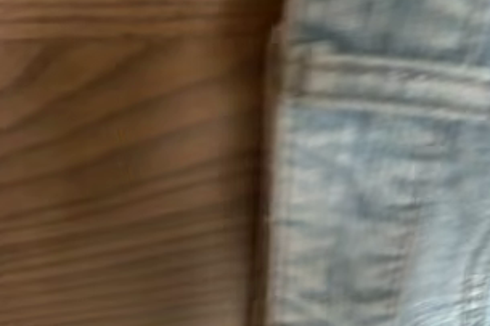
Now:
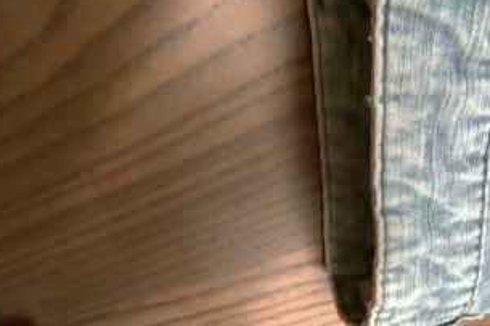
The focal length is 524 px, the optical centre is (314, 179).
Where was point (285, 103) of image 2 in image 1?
[229, 190]
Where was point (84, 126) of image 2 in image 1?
[37, 173]
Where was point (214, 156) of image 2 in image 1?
[155, 225]
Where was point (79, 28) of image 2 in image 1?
[49, 85]
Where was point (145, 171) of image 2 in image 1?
[86, 225]
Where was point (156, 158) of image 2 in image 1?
[99, 215]
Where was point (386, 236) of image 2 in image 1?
out of view
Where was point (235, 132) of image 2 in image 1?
[179, 206]
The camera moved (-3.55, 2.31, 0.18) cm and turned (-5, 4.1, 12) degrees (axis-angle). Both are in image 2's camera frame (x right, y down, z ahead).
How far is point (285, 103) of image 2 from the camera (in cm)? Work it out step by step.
In image 1: (229, 190)
Lens distortion: small
With the camera's turn undone = (229, 190) rotated by (5, -4.1, -12) degrees = (190, 166)
Parallax in x = 190 - 285 = -95 px
Pixels from centre = 190 - 314 = -124 px
Depth = (focal length * move right - pixels from centre * move ahead) / parallax = (524 * (-3.55) - (-124) * 0.18) / (-95) = (-1860.2 - (-22.32)) / (-95) = -1837.88 / (-95) = 19.3 cm
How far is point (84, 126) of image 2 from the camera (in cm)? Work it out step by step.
In image 1: (37, 173)
Lens distortion: small
With the camera's turn undone = (37, 173) rotated by (5, -4.1, -12) degrees = (-12, 191)
Parallax in x = -12 - 84 = -96 px
Pixels from centre = -12 - 314 = -326 px
Depth = (focal length * move right - pixels from centre * move ahead) / parallax = (524 * (-3.55) - (-326) * 0.18) / (-96) = (-1860.2 - (-58.68)) / (-96) = -1801.52 / (-96) = 18.8 cm
